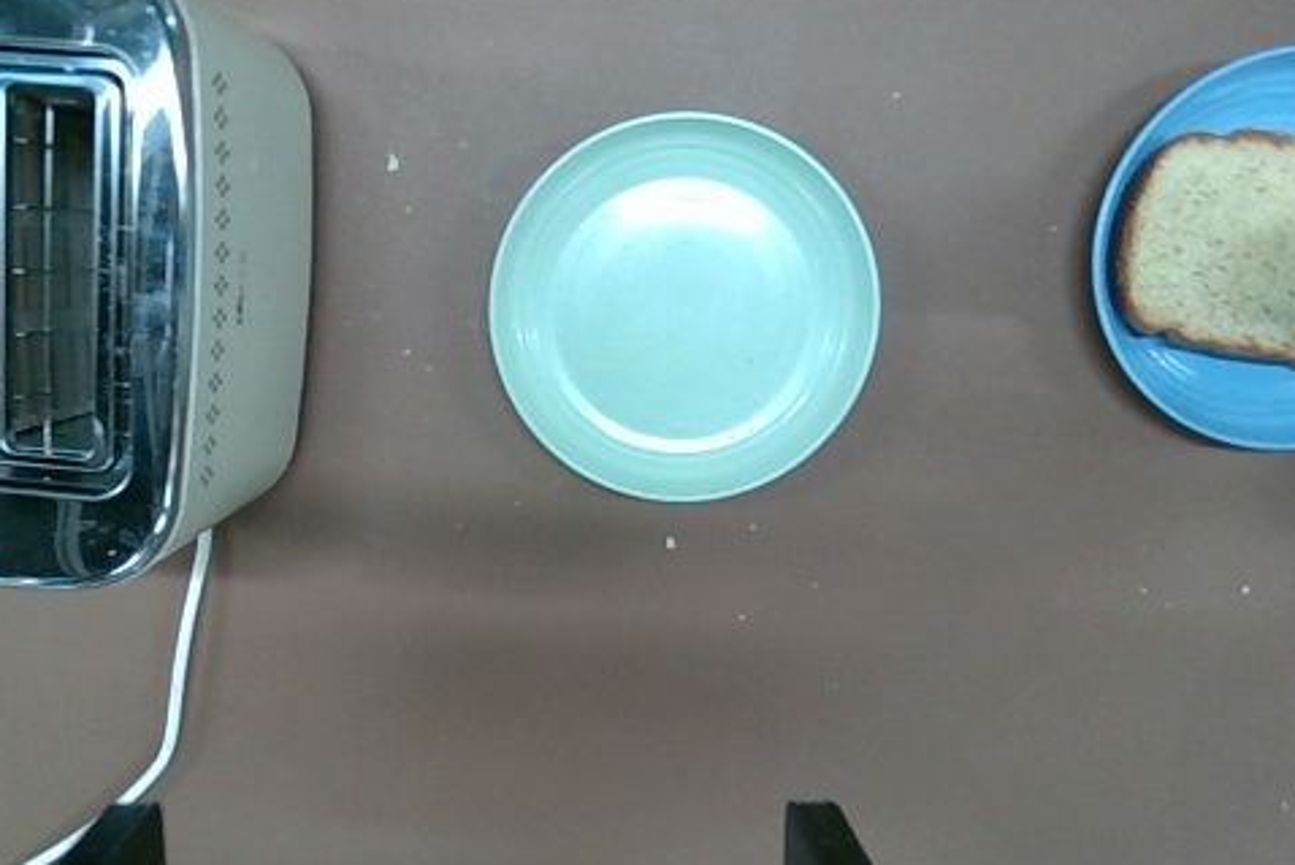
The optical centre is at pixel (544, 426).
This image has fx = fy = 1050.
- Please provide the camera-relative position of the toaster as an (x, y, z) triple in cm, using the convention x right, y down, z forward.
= (-16.4, -0.7, 40.6)
